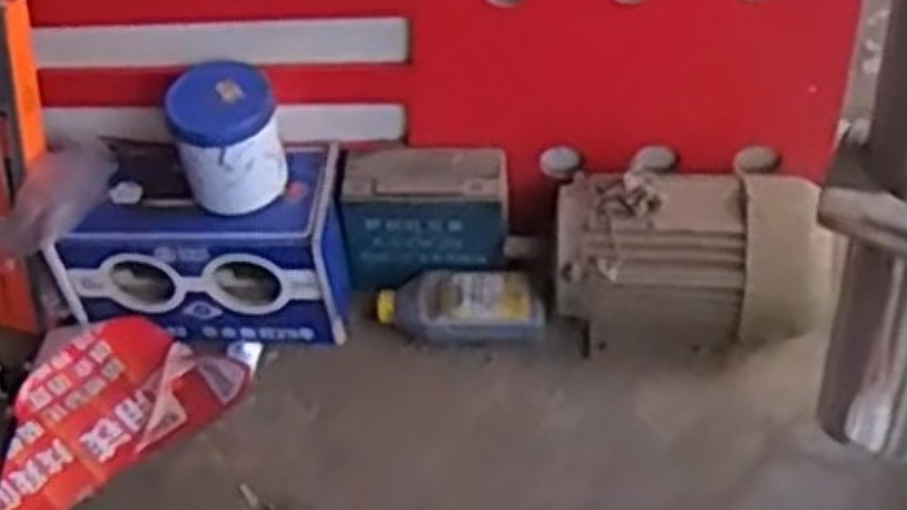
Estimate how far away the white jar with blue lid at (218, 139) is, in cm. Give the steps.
Edge pixels: (225, 61), (225, 217)
Real size: about 17.5 cm
Size in pixels = 217 - 61 = 156 px
Focal length: about 1280 px
Distance = focal length * real size / size in pixels = 1280 * 17.5 / 156 = 143.6 cm
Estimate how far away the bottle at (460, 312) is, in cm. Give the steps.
Edge pixels: (376, 311), (546, 308)
Real size: about 19.6 cm
Size in pixels = sqrt((546 - 376)^2 + (311 - 308)^2) = 170 px
Distance = focal length * real size / size in pixels = 1280 * 19.6 / 170 = 147.6 cm
